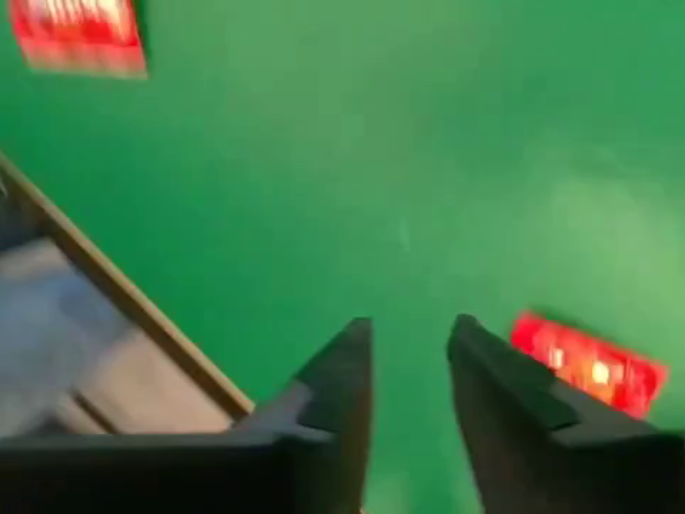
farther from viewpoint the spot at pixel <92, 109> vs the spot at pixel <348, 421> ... the spot at pixel <92, 109>
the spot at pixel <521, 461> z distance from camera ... 6.5 cm
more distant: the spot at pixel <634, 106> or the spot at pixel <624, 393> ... the spot at pixel <624, 393>
